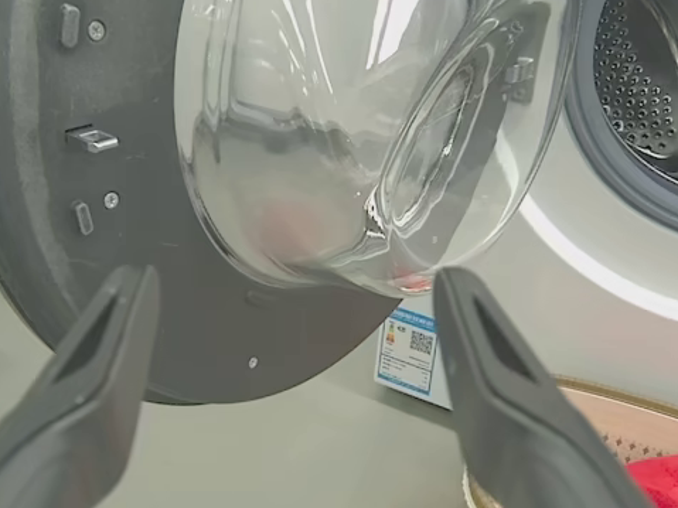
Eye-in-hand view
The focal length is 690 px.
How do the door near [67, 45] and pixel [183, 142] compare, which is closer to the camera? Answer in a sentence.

Between the door near [67, 45] and pixel [183, 142], the one more in the foreground is the door near [67, 45].

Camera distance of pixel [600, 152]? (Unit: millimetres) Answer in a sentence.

The distance between the lens and pixel [600, 152] is 632mm.

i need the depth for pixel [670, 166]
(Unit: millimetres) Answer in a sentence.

The range from the camera to pixel [670, 166] is 622mm.

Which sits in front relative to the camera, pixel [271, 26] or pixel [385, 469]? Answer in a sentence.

Looking at pixel [271, 26] and pixel [385, 469], what sits nearer the lens is pixel [271, 26].

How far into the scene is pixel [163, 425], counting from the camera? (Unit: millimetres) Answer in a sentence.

From the viewpoint of this photo, pixel [163, 425] is 720mm away.

